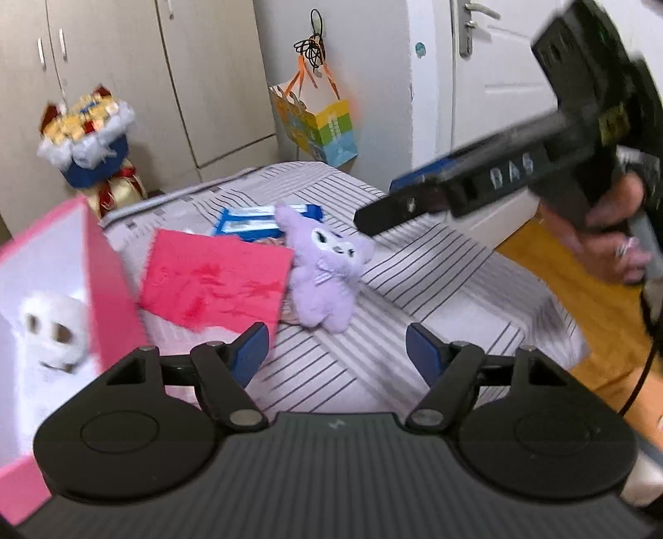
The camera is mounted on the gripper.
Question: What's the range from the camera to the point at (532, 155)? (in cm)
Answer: 10.5cm

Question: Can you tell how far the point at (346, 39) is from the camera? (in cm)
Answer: 65.2cm

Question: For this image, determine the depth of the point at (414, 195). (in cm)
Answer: 15.0cm

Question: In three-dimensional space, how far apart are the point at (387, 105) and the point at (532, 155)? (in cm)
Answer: 65.6cm

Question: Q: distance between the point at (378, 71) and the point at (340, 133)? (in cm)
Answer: 20.2cm

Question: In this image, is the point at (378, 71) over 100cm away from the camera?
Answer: no

